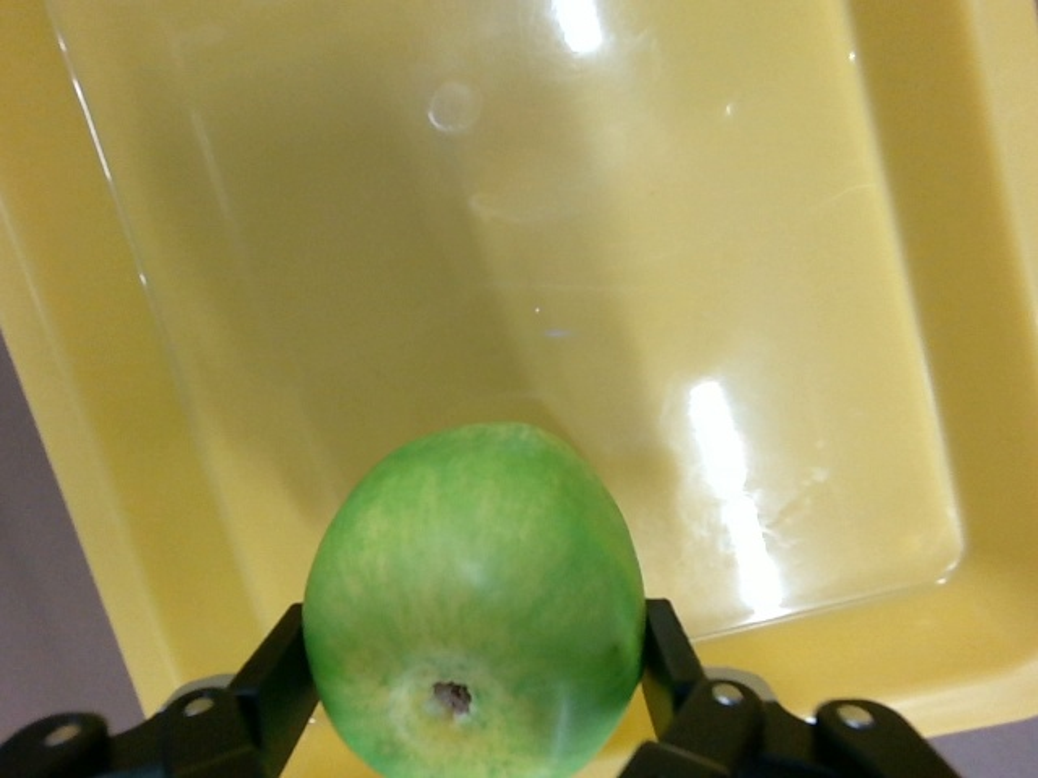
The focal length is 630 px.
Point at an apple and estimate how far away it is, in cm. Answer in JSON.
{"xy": [474, 600], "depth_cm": 11.5}
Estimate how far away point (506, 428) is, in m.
0.150
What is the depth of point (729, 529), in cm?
18.2
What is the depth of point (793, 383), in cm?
17.7
